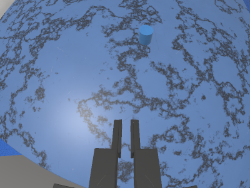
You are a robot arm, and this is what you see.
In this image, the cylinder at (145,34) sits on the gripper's right.
